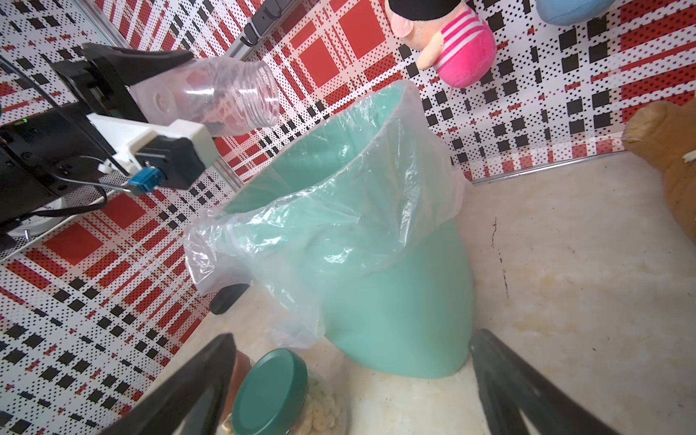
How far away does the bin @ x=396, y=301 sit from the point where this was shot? 8.0 in
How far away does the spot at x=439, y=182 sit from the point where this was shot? 7.6 in
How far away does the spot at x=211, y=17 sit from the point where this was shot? 21.5 in
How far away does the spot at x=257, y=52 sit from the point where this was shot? 22.0 in
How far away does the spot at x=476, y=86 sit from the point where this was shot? 17.4 in
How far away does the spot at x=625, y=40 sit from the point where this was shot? 13.2 in
